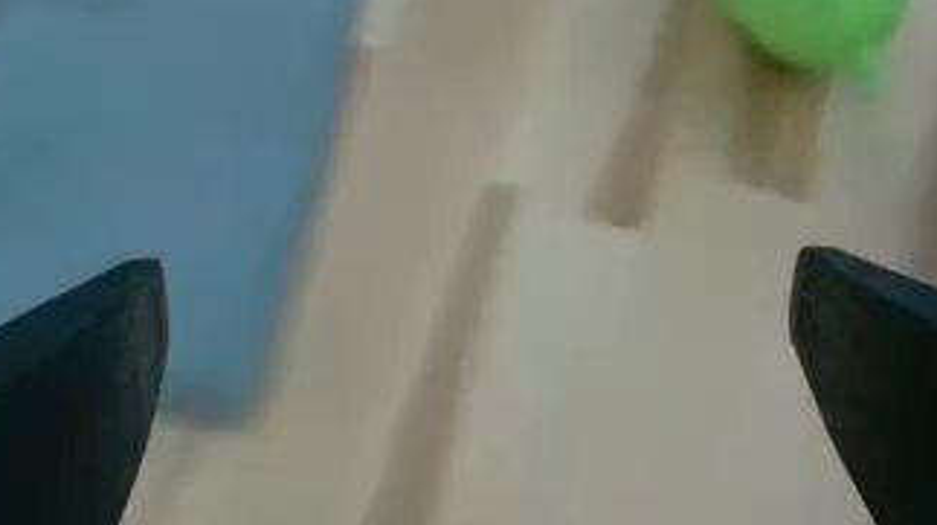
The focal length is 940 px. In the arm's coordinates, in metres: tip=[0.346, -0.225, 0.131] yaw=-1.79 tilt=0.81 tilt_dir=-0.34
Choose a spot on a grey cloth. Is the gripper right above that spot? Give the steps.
Grey cloth: pixel (100, 134)
Spot straight below the gripper: (362, 453)
Gap right in the picture ~ -0.071 m
Gap up in the picture ~ 0.076 m
Picture right, in the arm's axes = (cos(yaw), sin(yaw)) = (cos(-1.79), sin(-1.79)) = (-0.217, -0.976)
Picture up, in the arm's axes = (-sin(yaw), cos(yaw)) = (0.976, -0.217)
Move = gap right * picture right + gap up * picture up = -0.071 * (-0.217, -0.976) + 0.076 * (0.976, -0.217) = (0.090, 0.053) m
Target = tip + move = (0.346, -0.225) + (0.090, 0.053) = (0.436, -0.172) m
Length of the move = sqrt(0.090**2 + 0.053**2) = 0.104 m
Lined up (within 0.02 m)? 0.104 >= 0.02, so no
